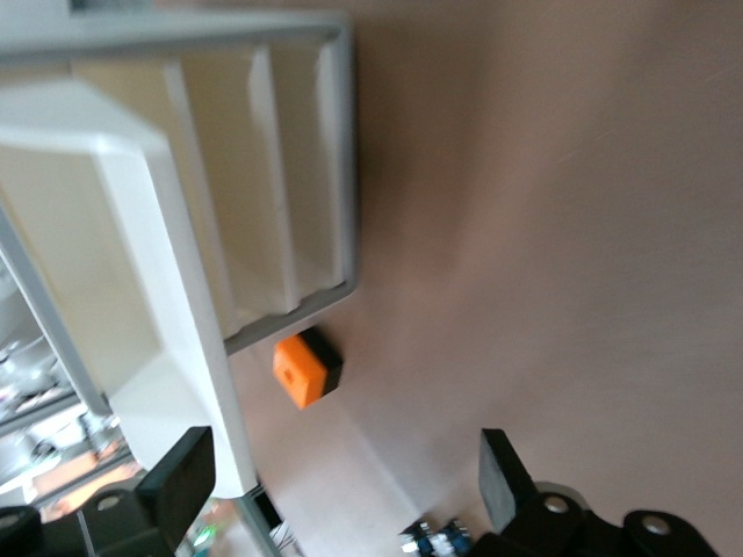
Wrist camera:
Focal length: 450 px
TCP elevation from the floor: 21 cm
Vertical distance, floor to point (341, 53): 2 cm
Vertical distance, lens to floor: 28 cm
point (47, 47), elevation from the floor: 23 cm
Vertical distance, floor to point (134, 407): 25 cm
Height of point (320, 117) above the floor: 3 cm
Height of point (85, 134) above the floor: 24 cm
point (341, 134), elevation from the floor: 2 cm
